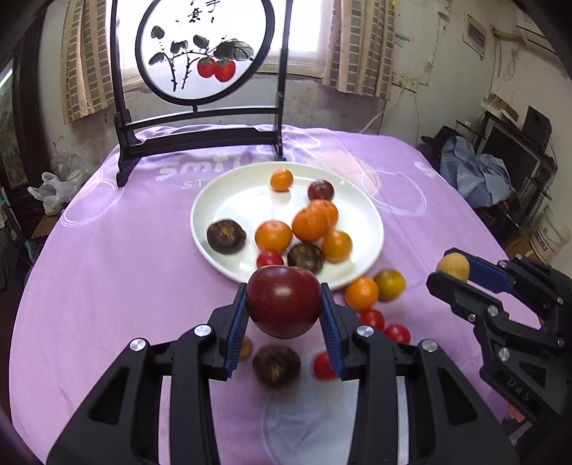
Which is it for the dark red apple to reach the dark brown fruit at x=226, y=236: farther from the camera, or closer to it? Answer: farther
Looking at this image, is the dark red apple narrow enough for a gripper whose fingers open to 5 cm? True or false? Answer: true
The white plate at x=215, y=200 is the goal; which way does the dark red apple move relative to the camera: farther or closer? Answer: farther
Based on the photo, is the dark brown fruit at x=226, y=236 too wide to grip with fingers that open to 2 cm? True or false? Answer: true
In image coordinates, must the white plate at x=215, y=200 move up or down to reach the dark red apple? Answer: down
